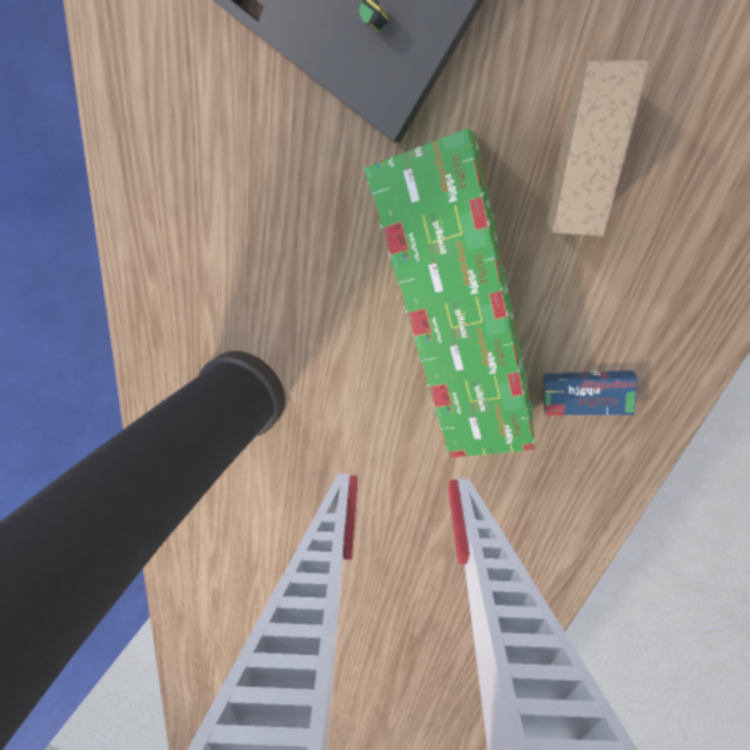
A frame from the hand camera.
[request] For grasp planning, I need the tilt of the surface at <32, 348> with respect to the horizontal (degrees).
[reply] Approximately 90°
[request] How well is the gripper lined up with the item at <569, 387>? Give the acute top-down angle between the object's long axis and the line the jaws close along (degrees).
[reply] Approximately 12°
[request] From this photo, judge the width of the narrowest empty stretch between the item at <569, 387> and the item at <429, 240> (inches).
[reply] Approximately 0.4 inches
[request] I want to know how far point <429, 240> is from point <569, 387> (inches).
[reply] Approximately 6.4 inches
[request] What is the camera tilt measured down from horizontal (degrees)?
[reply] Approximately 60°
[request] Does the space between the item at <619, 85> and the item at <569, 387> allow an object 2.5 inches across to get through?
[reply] Yes
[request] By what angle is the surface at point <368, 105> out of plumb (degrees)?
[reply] Approximately 90°
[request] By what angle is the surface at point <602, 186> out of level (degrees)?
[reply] Approximately 0°
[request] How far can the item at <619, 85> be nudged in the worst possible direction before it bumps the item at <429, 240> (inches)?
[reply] Approximately 1.3 inches
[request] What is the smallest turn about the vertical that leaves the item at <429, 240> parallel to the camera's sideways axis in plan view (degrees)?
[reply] Approximately 72°
